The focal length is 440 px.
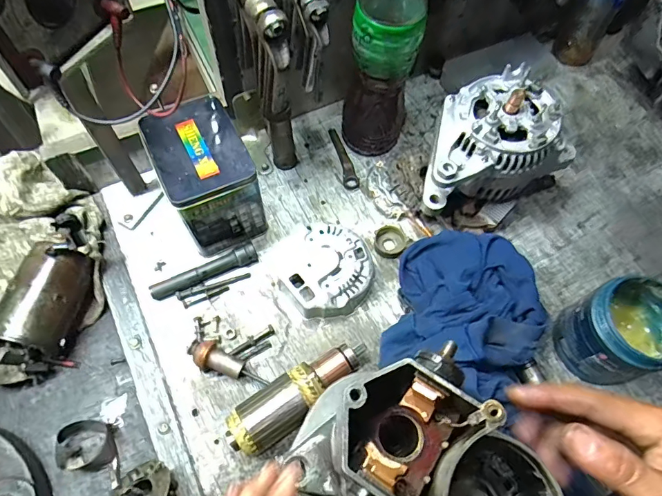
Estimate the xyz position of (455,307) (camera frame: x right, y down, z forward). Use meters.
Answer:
(0.130, 0.062, 0.464)

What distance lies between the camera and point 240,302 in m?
0.524

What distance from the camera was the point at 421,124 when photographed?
25.68 inches

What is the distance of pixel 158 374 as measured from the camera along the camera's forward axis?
0.488 m

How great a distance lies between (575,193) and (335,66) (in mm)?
370

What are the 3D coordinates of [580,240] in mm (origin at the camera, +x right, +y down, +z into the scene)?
(321, -9, 574)

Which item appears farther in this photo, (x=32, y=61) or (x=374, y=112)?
(x=374, y=112)

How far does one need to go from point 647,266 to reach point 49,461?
28.86 inches

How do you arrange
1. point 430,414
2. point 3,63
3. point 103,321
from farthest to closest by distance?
point 103,321 > point 3,63 > point 430,414

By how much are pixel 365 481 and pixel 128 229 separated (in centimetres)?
46.9

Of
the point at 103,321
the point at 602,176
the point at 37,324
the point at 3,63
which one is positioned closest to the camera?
the point at 3,63

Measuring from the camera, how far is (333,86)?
63.8 centimetres

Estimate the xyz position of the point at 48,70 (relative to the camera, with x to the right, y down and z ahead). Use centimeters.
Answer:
(-20.6, -12.9, 32.3)

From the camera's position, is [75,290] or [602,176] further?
[602,176]

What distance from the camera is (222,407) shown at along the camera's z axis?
1.546 feet

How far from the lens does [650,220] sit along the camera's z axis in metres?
0.594

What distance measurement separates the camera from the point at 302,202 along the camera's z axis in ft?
1.926

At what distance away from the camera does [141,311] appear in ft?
1.701

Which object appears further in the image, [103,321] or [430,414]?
[103,321]

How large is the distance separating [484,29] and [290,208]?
1.353 ft

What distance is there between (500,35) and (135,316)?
0.664 metres

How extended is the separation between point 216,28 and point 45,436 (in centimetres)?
47.4

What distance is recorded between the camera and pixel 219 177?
1.510 feet
